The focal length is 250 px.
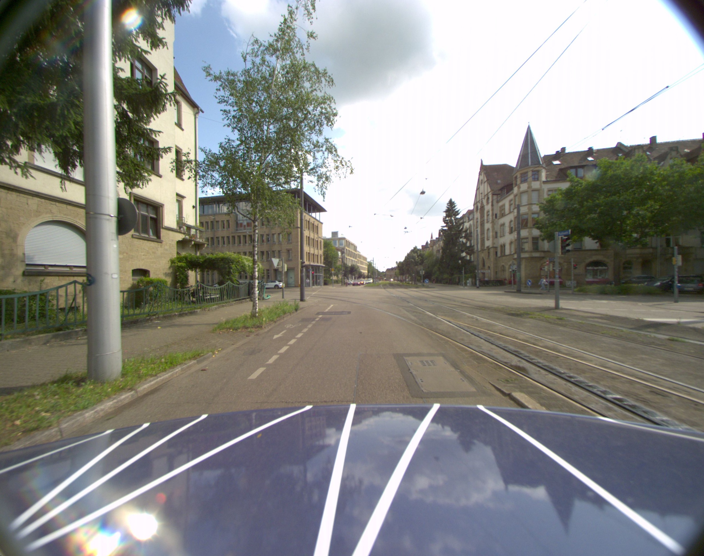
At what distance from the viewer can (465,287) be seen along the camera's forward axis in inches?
1681

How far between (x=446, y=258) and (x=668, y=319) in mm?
48107

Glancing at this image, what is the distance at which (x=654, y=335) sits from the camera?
23.9 feet

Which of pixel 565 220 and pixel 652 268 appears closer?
pixel 565 220

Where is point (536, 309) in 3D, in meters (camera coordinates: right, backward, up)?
(10.32, -13.96, -1.63)

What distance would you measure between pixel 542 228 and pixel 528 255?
1073 cm

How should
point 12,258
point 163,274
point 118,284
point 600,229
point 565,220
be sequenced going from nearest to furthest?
point 12,258, point 118,284, point 163,274, point 600,229, point 565,220

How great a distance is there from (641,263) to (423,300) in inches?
1439

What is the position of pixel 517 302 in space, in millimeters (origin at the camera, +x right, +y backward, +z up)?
(12174, -18407, -1608)

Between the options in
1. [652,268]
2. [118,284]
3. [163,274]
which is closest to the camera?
[118,284]

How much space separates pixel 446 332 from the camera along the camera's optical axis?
838cm

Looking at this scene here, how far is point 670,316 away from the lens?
1155 centimetres

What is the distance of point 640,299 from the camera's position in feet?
68.0

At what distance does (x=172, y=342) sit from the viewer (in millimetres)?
6744

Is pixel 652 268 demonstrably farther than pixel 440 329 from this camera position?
Yes

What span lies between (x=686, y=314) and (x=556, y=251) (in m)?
7.88

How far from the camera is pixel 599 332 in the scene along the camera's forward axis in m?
8.02

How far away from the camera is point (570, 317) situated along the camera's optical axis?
1079cm

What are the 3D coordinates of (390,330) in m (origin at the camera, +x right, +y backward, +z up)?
(1.34, -8.87, -1.80)

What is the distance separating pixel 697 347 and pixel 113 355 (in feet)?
40.6

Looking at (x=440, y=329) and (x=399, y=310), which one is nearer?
(x=440, y=329)

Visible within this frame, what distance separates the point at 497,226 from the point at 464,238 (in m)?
12.3

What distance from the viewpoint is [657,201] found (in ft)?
65.5
